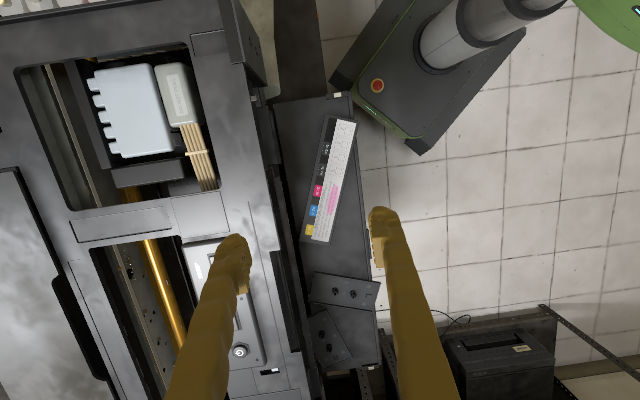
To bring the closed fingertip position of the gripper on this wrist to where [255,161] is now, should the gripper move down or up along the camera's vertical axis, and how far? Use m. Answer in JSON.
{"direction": "up", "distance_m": 0.069}

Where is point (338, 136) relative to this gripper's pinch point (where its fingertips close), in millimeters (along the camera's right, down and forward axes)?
(37, -129, 257)

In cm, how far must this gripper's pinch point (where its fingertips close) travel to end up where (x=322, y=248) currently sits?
32.3

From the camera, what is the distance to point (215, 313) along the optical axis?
9.8 cm

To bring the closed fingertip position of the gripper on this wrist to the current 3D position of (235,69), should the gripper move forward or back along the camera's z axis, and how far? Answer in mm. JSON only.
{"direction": "forward", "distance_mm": 104}

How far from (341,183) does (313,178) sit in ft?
0.160

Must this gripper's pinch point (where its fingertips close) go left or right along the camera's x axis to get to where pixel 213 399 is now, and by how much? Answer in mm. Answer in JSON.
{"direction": "left", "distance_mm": 21}

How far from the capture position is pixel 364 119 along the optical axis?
118.4 cm

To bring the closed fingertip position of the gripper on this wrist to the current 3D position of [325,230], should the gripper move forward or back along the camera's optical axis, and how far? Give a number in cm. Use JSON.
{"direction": "forward", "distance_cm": 29.6}

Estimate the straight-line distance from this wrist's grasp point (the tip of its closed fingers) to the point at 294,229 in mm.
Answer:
378

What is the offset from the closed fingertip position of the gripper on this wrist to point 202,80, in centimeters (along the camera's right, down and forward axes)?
(-11.8, -15.2, 10.6)

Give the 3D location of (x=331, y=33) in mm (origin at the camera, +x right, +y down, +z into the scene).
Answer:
(48, -699, 1095)

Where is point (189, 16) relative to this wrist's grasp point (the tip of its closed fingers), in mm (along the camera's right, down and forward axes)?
(-124, -210, 91)

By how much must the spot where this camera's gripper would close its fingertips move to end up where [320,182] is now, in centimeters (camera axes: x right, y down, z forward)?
(0.8, -5.5, 27.5)

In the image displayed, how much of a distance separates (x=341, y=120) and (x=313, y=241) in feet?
0.706

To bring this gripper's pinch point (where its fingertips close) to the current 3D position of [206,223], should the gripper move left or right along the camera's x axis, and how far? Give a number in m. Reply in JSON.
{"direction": "left", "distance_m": 0.130}

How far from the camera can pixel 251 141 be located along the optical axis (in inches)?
11.59

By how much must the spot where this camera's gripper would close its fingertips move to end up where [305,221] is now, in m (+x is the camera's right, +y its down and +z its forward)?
(-0.019, 0.013, 0.291)

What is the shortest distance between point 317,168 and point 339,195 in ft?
0.199

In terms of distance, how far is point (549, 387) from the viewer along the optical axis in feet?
4.038
